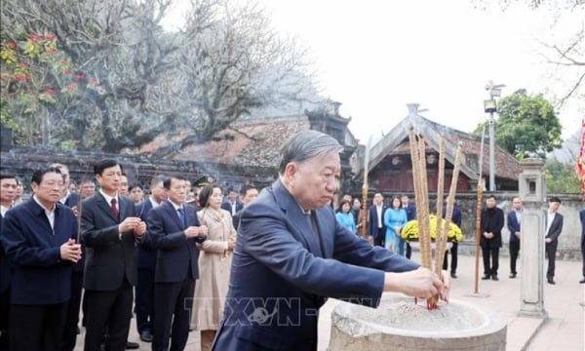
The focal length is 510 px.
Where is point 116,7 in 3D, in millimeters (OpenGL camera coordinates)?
(-4230, 4042, -12297)

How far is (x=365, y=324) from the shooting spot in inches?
96.3

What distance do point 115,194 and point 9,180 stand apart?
38.4 inches

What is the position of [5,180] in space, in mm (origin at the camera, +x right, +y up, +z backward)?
(-2486, -46, -4430)

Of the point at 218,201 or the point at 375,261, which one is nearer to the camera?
the point at 375,261

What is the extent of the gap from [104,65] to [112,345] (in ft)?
32.0

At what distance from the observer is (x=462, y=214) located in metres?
13.9

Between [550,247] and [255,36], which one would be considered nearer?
[550,247]

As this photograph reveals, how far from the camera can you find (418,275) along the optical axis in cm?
166

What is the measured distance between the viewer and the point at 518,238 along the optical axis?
9891 millimetres

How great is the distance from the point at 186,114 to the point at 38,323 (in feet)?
36.5

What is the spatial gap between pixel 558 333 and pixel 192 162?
778 centimetres

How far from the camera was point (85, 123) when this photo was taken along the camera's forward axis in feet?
42.6

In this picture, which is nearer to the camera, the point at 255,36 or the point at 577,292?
the point at 577,292

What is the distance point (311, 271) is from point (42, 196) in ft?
9.29

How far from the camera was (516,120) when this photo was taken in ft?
69.6

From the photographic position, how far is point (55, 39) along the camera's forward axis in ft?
33.0

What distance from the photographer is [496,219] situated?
9.96 m

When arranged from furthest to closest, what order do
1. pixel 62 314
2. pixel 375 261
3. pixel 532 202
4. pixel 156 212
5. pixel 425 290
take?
pixel 532 202, pixel 156 212, pixel 62 314, pixel 375 261, pixel 425 290

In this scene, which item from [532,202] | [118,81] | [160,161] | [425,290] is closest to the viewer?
[425,290]

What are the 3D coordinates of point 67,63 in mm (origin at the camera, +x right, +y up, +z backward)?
(-4705, 2337, -10711)

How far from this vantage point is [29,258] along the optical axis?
11.6ft

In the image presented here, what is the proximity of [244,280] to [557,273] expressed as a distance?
1062cm
